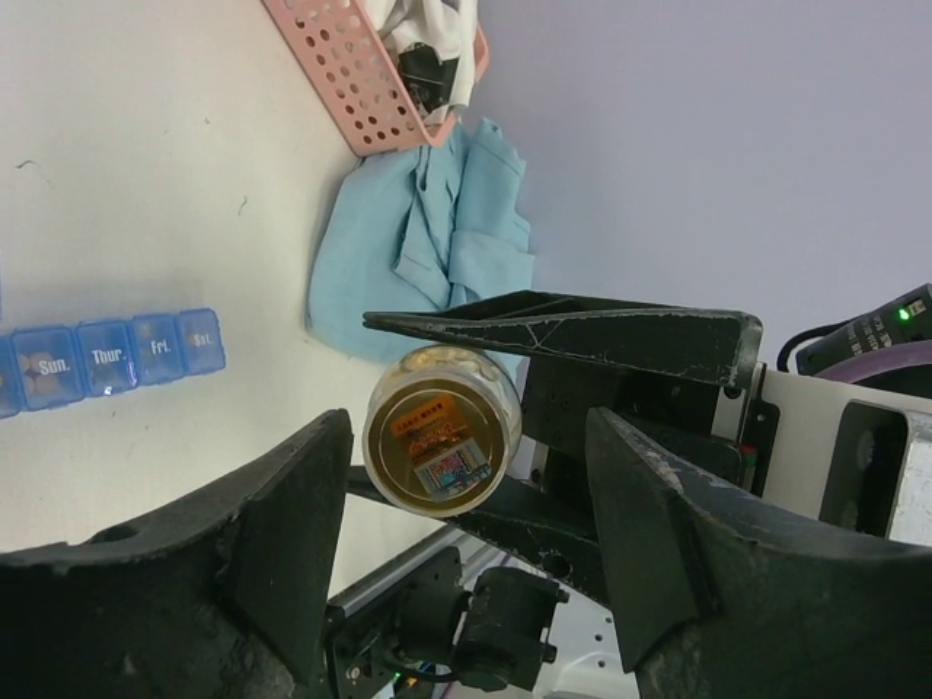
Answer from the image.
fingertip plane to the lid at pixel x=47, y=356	3.6 in
